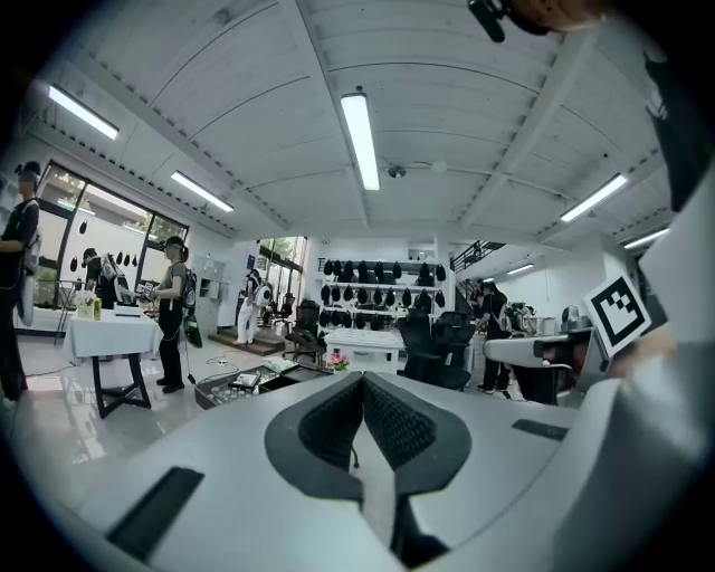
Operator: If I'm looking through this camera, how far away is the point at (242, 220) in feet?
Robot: 11.6 ft
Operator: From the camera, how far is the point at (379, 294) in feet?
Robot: 8.6 ft
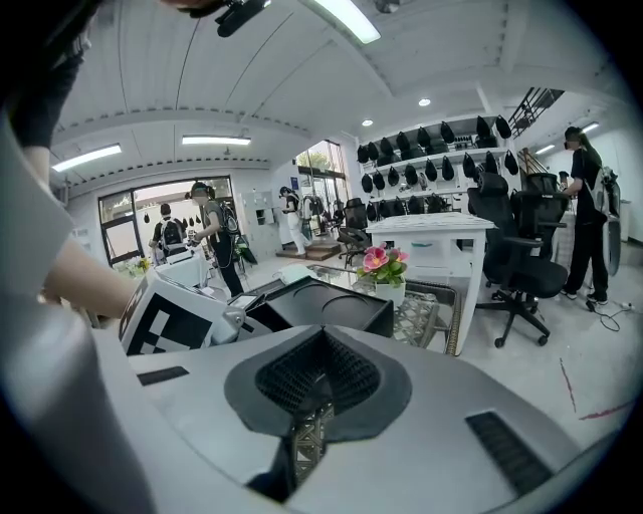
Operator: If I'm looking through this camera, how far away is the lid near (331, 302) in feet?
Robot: 1.0 ft
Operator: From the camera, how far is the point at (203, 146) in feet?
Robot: 7.7 ft
